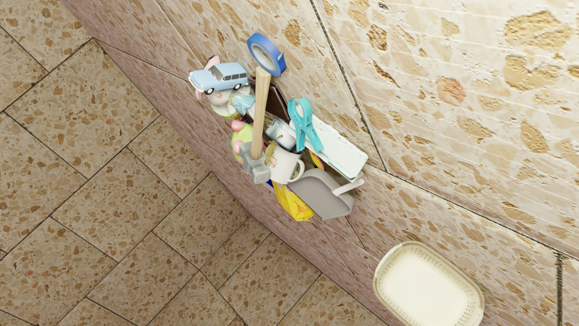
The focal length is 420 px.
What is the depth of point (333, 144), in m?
0.897
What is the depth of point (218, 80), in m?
0.953
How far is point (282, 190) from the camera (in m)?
1.232
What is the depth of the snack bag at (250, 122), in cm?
134.4
